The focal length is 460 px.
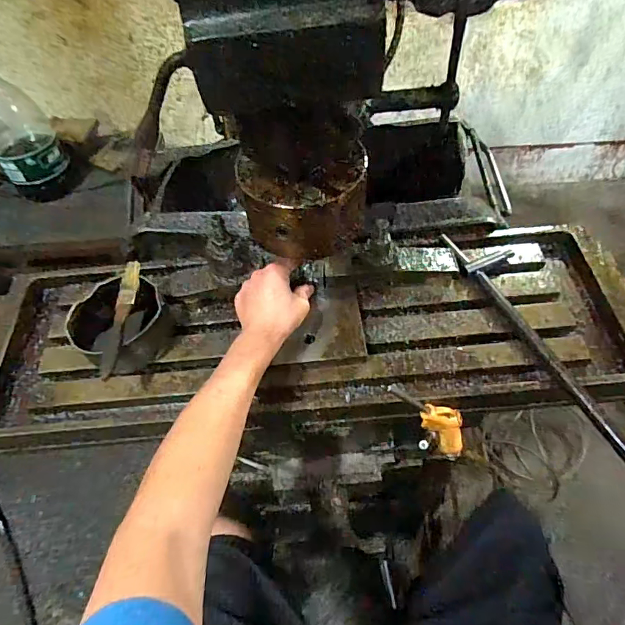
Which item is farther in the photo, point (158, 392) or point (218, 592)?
point (218, 592)

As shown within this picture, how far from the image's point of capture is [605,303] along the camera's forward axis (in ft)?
1.91

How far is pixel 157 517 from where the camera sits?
31.2 cm

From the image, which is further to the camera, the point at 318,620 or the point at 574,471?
the point at 574,471

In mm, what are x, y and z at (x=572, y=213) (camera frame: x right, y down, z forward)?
(1112, -421, 1956)

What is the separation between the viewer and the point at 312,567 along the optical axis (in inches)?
25.07

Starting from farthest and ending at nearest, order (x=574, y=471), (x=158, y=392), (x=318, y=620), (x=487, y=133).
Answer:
(x=487, y=133), (x=574, y=471), (x=318, y=620), (x=158, y=392)

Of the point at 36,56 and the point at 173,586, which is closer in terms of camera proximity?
the point at 173,586

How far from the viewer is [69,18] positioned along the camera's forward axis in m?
1.42

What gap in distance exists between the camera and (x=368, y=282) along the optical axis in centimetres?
58.9

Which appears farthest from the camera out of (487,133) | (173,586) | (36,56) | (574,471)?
(487,133)

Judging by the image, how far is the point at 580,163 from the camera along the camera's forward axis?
184.9cm

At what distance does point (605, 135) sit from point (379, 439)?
1.75 metres

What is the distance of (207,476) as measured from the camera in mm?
353

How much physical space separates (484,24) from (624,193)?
3.261 feet

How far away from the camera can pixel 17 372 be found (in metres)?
0.58

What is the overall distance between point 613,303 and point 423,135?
1.249 feet

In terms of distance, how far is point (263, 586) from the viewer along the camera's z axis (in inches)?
24.73

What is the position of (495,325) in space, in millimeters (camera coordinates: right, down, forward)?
(221, 15, 551)

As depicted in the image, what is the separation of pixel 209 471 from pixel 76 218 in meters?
1.27

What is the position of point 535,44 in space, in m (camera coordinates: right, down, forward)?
(0.710, -0.854, 1.459)

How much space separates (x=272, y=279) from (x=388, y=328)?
0.522 feet

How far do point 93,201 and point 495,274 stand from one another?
4.024ft
